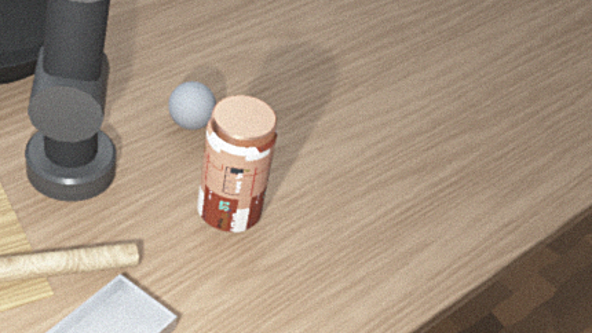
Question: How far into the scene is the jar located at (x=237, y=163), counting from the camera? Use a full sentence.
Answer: Looking through the camera, the jar located at (x=237, y=163) is about 95.2 cm away.

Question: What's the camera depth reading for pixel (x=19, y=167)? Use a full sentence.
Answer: From the look of it, pixel (x=19, y=167) is 105.0 cm from the camera.

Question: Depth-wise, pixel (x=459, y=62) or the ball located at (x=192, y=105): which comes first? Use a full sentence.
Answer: Between pixel (x=459, y=62) and the ball located at (x=192, y=105), the one closer to the camera is the ball located at (x=192, y=105).

